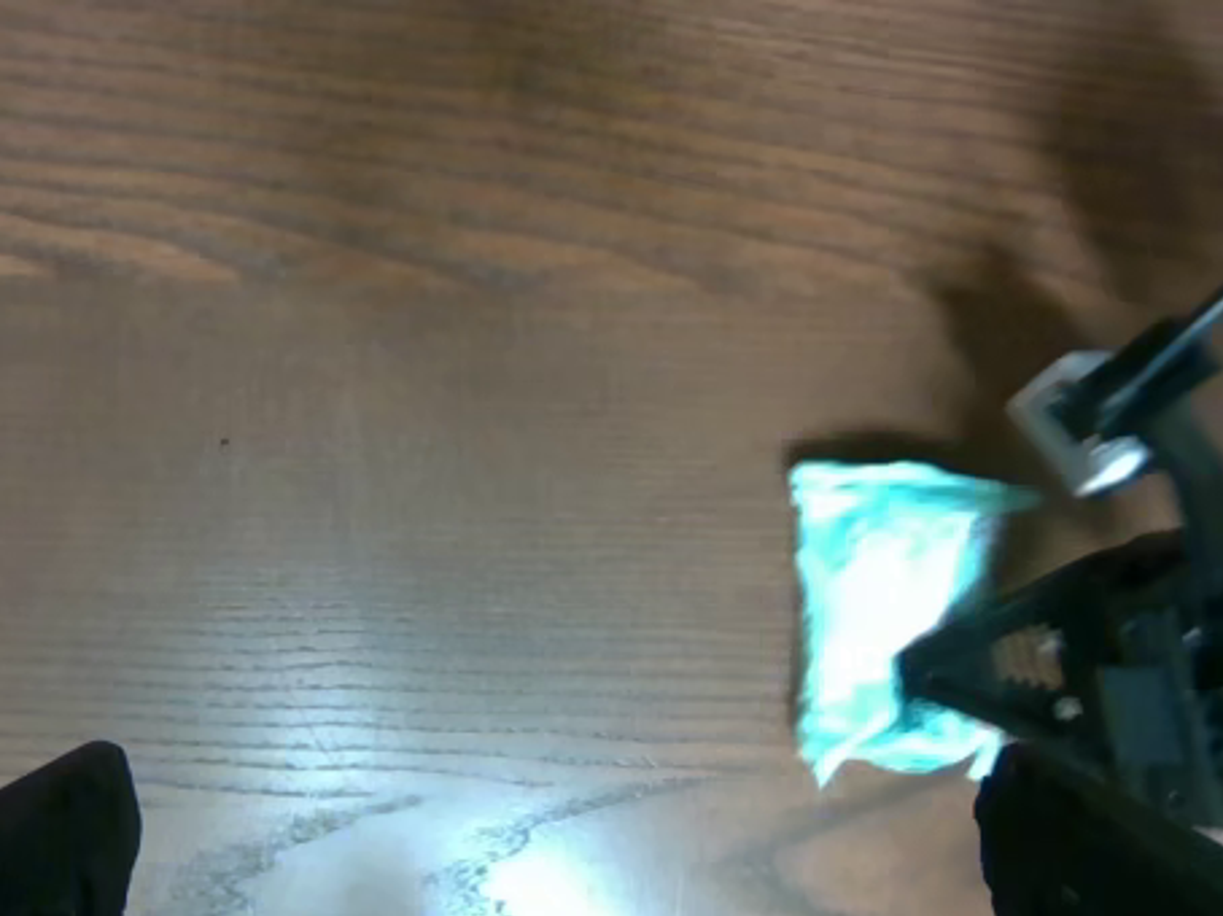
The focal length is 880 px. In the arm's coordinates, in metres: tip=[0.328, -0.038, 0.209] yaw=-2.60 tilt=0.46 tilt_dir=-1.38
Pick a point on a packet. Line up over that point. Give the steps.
Packet: at (887, 618)
Spot straight below the gripper: (442, 564)
Error right in the image: about 0.167 m
Error up in the image: about -0.021 m
Image right, in the arm's axes = (cos(yaw), sin(yaw)) = (cos(-2.60), sin(-2.60)) = (-0.857, -0.516)
Image up, in the arm's axes = (-sin(yaw), cos(yaw)) = (0.516, -0.857)
Move = error right * image right + error up * image up = 0.167 * (-0.857, -0.516) + (-0.021) * (0.516, -0.857) = (-0.154, -0.068) m
Target = tip + move = (0.328, -0.038) + (-0.154, -0.068) = (0.174, -0.106) m
Length of the move = sqrt((-0.154)^2 + (-0.068)^2) = 0.168 m
Lined up already (within 0.02 m)? 0.168 >= 0.02, so no
